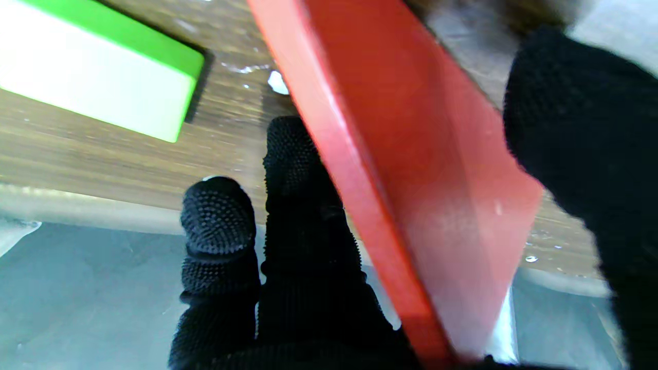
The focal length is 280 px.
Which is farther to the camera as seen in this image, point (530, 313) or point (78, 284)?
point (530, 313)

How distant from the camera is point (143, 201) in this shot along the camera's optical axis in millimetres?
278

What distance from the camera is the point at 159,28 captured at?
0.068 metres

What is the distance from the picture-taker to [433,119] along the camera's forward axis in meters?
0.064

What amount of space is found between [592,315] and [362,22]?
25.85 inches

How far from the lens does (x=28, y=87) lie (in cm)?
8.2

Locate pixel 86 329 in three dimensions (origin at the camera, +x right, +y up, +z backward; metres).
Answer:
(-0.251, -0.148, -0.278)

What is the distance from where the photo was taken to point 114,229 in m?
0.320

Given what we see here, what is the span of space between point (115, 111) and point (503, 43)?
111 millimetres

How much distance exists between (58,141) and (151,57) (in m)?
0.132

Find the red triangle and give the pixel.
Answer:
[437,169]

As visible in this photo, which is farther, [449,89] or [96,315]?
[96,315]

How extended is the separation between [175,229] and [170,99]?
300 millimetres

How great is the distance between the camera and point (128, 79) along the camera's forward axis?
74 millimetres

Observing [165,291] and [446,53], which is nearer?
[446,53]

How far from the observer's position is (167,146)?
135mm

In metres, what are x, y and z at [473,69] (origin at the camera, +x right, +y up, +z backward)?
(0.034, 0.028, -0.070)

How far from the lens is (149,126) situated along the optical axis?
96mm
